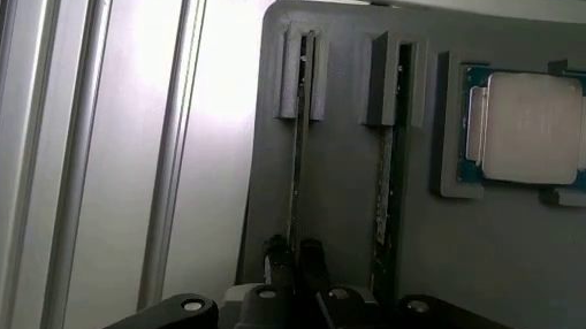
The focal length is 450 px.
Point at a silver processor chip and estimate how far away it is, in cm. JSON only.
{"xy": [531, 127], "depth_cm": 17.1}
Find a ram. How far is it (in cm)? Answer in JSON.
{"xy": [296, 173], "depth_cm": 17.5}
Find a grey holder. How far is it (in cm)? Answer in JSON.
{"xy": [347, 219], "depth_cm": 18.3}
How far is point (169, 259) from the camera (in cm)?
18.9
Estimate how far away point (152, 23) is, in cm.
19.2
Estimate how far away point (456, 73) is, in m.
0.17
